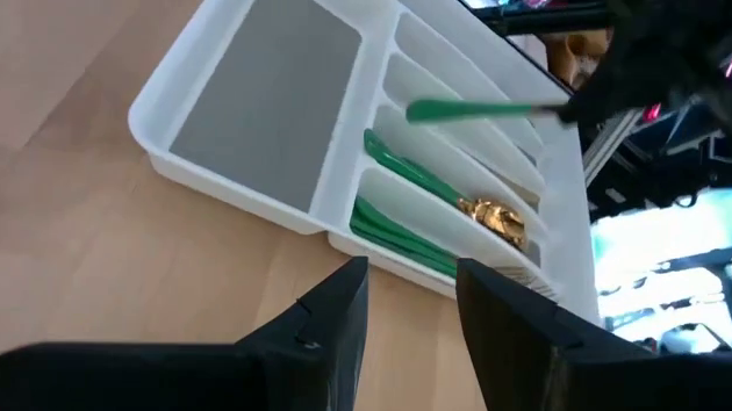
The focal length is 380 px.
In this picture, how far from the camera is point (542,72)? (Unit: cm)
About 44.9cm.
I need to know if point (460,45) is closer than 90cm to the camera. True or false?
True.
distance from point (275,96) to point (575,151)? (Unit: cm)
About 34.1cm.
